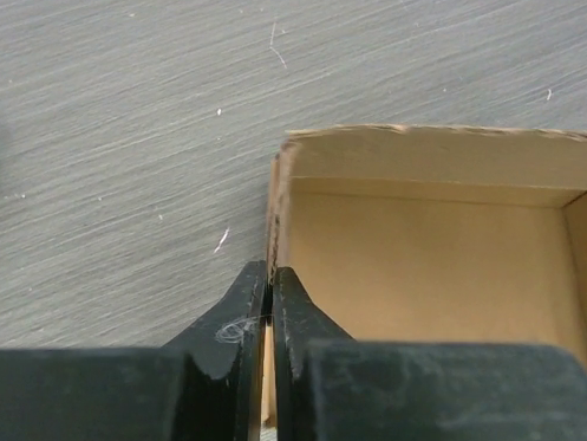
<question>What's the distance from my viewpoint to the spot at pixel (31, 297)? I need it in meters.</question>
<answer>0.35 meters</answer>
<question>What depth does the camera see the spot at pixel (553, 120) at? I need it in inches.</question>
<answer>17 inches</answer>
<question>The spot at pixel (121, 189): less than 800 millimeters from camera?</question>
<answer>Yep</answer>
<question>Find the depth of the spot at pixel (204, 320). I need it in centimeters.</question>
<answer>10 centimeters</answer>
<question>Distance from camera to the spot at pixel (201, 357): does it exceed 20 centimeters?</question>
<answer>Nope</answer>
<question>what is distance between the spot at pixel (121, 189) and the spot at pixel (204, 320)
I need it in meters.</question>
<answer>0.32 meters</answer>
